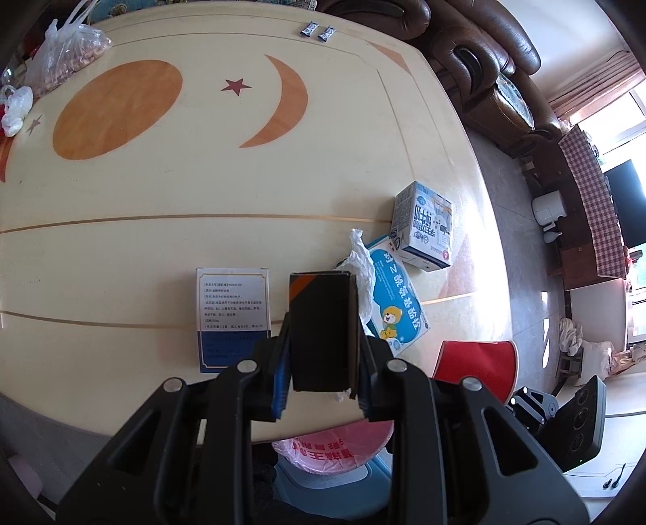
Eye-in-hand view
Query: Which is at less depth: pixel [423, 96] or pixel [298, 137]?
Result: pixel [298, 137]
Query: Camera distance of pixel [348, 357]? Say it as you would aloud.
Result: nine centimetres
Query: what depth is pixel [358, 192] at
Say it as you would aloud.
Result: twenty-eight centimetres
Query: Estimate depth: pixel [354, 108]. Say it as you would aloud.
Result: thirty-one centimetres
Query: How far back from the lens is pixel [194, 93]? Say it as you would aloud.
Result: twenty-three centimetres
